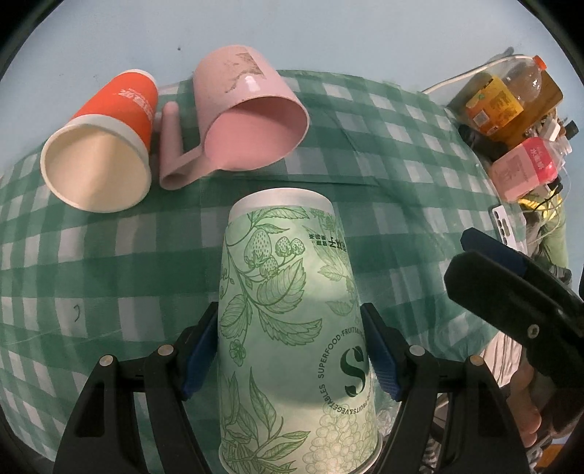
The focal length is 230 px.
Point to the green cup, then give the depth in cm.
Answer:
(292, 328), 7.4 cm

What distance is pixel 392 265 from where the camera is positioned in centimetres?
17.5

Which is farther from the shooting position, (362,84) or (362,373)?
(362,84)

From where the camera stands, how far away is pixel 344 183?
0.611 ft

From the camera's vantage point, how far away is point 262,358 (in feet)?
0.23

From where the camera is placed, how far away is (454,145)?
10.31 inches

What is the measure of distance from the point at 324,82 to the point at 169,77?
189mm

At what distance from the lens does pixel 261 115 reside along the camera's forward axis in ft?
0.53

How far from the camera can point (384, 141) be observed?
0.713 ft

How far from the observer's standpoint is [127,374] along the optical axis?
59mm

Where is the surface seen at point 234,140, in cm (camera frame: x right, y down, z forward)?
(-4.4, -8.3, 15.9)

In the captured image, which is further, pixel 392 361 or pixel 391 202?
pixel 391 202

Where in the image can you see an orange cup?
(102, 146)

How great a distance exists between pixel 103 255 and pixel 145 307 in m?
0.06

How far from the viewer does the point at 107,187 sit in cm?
11.8

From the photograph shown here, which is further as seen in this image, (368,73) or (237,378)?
(368,73)

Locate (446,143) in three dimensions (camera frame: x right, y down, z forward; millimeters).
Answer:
(240, -157, 256)

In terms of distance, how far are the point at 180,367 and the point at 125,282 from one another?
98 mm

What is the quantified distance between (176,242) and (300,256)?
4.01 inches
